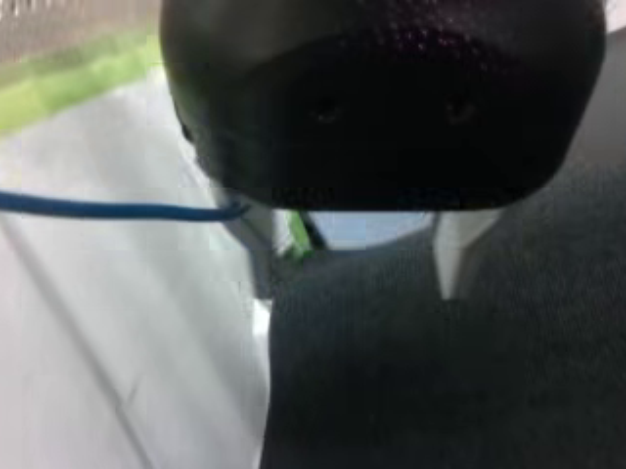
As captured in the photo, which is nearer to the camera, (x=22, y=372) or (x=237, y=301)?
(x=22, y=372)

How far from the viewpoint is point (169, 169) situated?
1.858 feet

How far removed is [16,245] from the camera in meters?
0.367

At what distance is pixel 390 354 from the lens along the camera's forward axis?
0.614m

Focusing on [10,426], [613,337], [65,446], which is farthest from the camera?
[613,337]

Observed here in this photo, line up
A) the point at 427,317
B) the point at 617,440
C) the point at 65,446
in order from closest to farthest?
the point at 65,446 → the point at 617,440 → the point at 427,317

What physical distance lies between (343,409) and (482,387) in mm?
139

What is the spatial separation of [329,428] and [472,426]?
5.50 inches

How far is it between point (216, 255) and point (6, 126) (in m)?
0.270

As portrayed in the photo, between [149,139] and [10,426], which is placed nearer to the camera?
[10,426]

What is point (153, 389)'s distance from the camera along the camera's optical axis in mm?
453

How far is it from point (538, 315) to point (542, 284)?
0.036 m

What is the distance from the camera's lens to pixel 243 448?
1.810 feet

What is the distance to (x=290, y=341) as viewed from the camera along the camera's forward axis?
0.677 metres

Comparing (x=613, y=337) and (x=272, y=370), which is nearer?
(x=613, y=337)

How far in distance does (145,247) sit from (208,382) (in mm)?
134

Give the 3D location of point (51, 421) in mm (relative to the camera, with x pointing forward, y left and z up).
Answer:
(356, 157, -112)

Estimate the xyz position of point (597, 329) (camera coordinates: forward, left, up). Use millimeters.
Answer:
(551, -265, -88)

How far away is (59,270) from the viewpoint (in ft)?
1.296

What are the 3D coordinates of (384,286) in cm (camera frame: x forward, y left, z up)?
(67.3, -8.1, -5.9)

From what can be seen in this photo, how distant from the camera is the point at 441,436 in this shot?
1.772ft

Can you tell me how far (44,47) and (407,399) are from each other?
17.13 inches

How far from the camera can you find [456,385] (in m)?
0.566
